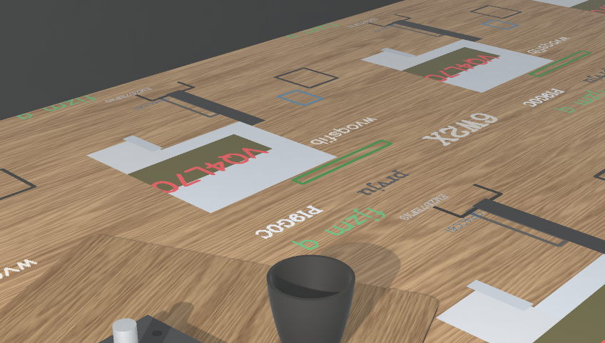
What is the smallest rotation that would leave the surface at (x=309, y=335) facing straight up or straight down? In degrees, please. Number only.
78
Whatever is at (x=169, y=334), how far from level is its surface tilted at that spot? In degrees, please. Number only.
0
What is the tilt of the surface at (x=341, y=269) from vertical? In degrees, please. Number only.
5
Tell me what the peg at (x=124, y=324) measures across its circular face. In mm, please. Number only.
12
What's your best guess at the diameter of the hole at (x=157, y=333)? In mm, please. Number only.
6
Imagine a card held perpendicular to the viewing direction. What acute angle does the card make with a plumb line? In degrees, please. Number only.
24
